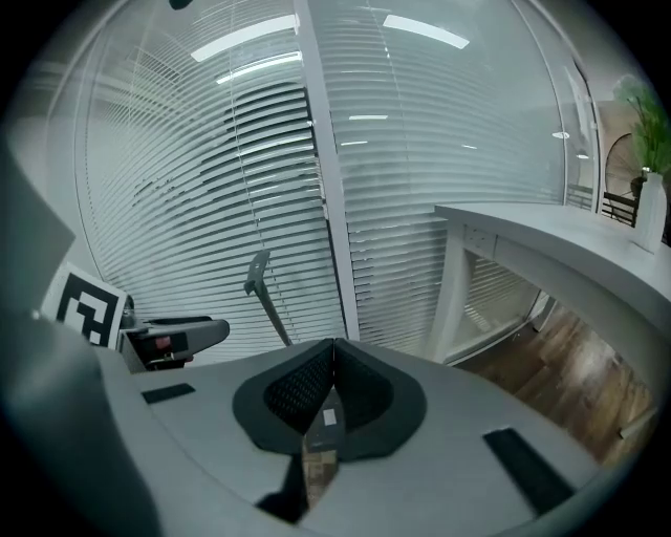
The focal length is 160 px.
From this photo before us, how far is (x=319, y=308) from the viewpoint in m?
0.391

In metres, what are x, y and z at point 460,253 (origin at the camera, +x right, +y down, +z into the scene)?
(0.229, -0.023, 0.251)

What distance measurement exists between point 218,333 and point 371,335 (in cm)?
40.2

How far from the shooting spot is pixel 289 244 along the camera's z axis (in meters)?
0.322

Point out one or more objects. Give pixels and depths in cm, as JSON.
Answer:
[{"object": "handle", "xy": [266, 298], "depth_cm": 19.8}]

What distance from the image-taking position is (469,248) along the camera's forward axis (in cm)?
22.5

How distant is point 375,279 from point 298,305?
201 mm

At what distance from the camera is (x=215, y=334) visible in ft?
0.486

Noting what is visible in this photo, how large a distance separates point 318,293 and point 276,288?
10.1 centimetres

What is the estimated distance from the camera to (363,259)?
1.132 feet

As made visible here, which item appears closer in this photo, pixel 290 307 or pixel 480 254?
pixel 480 254

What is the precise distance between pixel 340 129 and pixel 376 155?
3.28 inches

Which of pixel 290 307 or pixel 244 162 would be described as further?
pixel 290 307

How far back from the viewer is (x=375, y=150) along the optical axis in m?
0.255

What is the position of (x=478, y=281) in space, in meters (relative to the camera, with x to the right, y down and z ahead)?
(0.449, 0.051, 0.406)

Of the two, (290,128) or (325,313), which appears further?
(325,313)

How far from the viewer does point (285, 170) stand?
0.877 ft

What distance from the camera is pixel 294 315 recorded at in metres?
0.394
